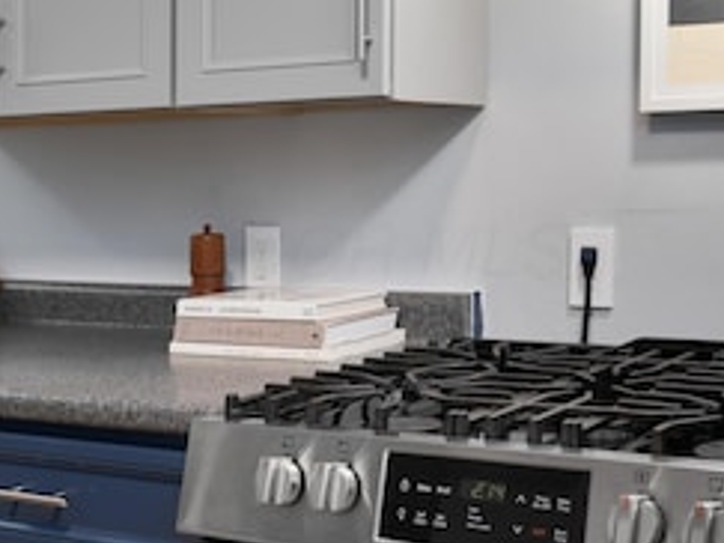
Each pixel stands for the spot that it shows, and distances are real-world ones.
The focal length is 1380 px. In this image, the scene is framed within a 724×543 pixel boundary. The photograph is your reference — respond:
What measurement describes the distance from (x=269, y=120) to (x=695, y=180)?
782 millimetres

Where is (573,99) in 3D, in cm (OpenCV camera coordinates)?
(33, -26, 212)

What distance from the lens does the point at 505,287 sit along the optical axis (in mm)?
2200

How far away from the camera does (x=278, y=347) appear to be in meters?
2.08

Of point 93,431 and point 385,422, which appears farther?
point 93,431

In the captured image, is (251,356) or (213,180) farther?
(213,180)

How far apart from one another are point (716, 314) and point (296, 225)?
759 mm

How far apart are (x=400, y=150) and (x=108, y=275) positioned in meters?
0.69

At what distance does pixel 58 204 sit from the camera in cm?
272

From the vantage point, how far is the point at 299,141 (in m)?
2.40

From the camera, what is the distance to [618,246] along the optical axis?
6.85ft

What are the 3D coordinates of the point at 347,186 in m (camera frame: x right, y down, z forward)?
(-0.03, -0.14, 2.35)

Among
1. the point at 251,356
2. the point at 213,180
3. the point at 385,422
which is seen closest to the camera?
the point at 385,422

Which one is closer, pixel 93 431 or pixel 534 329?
pixel 93 431

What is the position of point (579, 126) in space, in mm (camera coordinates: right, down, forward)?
(334, -222, 2117)

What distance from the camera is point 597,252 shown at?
2.10 meters

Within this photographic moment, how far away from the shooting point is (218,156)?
2.50 m

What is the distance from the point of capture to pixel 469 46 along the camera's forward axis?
7.03ft

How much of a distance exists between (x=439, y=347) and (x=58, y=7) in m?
0.85

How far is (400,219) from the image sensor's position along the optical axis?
2297 millimetres

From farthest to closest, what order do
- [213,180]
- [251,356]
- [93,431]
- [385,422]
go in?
1. [213,180]
2. [251,356]
3. [93,431]
4. [385,422]

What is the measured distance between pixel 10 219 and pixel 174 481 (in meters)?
1.27

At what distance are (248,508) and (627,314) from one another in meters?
0.79
